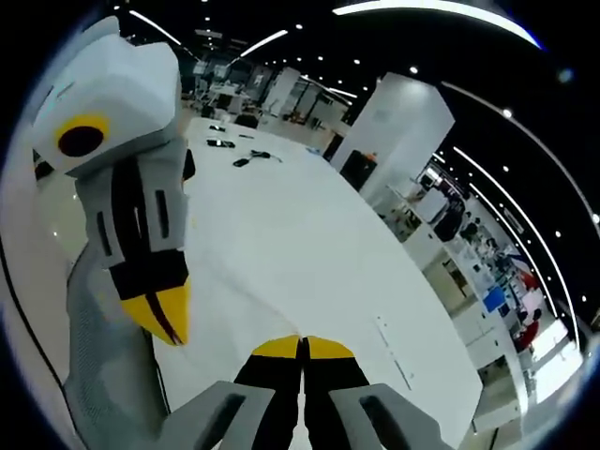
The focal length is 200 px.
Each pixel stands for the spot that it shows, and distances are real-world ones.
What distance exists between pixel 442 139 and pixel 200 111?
18.133ft

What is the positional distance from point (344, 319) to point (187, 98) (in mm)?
6134

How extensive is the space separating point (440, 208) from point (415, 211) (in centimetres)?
34.2

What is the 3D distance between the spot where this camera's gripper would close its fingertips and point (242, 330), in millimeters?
294

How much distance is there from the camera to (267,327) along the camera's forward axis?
390 millimetres

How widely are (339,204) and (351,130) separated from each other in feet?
8.53

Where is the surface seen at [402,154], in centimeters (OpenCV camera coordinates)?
(145.7, -125.0, 238.7)

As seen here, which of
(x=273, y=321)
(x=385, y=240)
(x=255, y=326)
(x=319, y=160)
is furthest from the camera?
(x=319, y=160)

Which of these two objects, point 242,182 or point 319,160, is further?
point 319,160

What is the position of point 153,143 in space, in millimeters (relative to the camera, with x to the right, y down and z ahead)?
(-75, -49, 71)

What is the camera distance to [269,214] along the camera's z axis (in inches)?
26.91

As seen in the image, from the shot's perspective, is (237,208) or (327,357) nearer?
(327,357)

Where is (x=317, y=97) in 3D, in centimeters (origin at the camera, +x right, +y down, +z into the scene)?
(51.8, -467.1, 517.2)

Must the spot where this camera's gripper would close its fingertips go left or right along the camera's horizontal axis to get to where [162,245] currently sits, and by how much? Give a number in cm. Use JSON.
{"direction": "left", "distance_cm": 8.8}

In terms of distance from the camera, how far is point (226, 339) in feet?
1.08

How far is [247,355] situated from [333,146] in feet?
12.07

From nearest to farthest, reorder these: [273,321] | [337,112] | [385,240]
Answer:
[273,321] → [385,240] → [337,112]

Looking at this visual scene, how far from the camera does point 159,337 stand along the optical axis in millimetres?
97

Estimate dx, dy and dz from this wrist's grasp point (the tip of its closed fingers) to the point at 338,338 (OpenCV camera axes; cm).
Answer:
(8.3, 19.0, 32.0)

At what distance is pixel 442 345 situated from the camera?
0.60 m

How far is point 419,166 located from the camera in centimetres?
266.6

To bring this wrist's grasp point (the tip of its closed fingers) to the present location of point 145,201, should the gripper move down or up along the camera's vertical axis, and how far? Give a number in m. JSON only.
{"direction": "up", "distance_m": 0.077}

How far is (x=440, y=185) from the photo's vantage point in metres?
3.73

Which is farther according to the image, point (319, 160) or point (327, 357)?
point (319, 160)

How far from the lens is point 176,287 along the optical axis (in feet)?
0.32

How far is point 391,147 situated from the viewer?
2331 mm

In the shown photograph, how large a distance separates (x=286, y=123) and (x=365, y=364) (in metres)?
6.43
